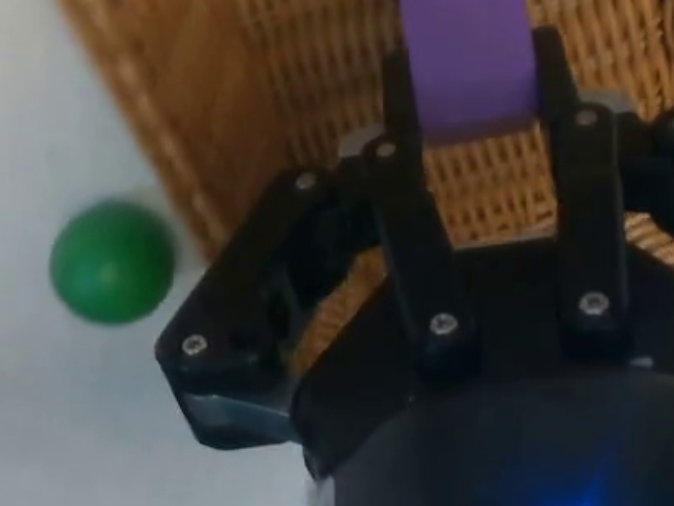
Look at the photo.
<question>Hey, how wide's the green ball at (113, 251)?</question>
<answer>4.3 cm</answer>
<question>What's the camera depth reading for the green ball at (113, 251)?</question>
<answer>34.8 cm</answer>
